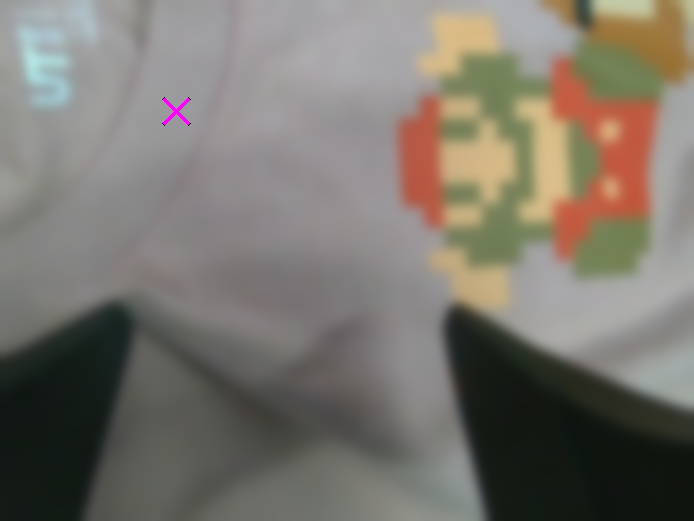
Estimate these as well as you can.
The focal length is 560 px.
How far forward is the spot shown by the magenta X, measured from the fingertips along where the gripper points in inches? Roughly 1.9 inches ahead of the tips.
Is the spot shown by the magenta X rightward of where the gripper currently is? no
